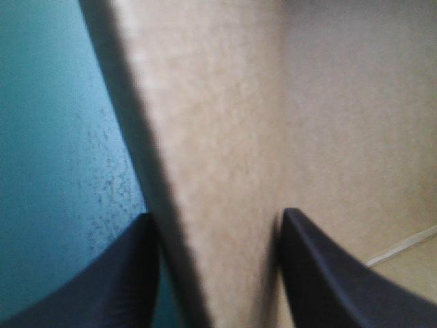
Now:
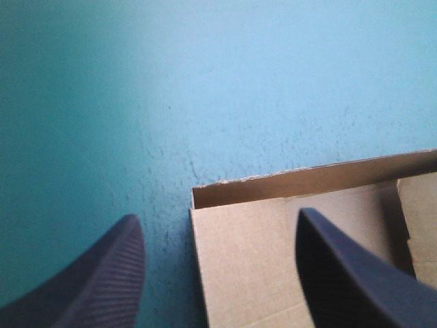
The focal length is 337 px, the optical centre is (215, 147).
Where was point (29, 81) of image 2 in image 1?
out of view
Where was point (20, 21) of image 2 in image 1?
out of view
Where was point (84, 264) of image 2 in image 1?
on the gripper
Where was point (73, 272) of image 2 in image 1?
on the gripper
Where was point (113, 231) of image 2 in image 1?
on the gripper
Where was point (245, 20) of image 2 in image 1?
out of view
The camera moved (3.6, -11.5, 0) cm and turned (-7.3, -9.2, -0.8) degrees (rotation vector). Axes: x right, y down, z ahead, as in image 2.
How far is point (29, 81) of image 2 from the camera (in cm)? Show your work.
Same point in image 1: out of view, so can't triangulate
Estimated depth ~ 40.1 cm
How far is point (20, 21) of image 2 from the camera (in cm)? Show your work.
Same point in image 1: out of view, so can't triangulate
Estimated depth ~ 42.0 cm
